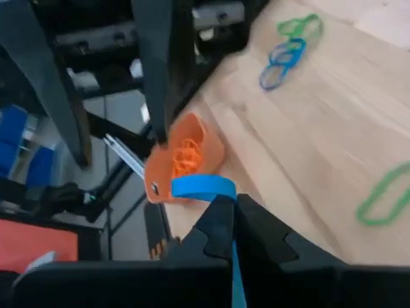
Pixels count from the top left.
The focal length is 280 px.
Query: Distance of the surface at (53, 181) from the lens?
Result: That's 3.522 m.
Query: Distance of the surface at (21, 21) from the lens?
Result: That's 0.120 m.
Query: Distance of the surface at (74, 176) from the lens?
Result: That's 3.527 m.
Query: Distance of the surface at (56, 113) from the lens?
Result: That's 0.110 m.
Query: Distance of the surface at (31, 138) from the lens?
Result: That's 3.811 m.
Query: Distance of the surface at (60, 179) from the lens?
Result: That's 3.590 m.
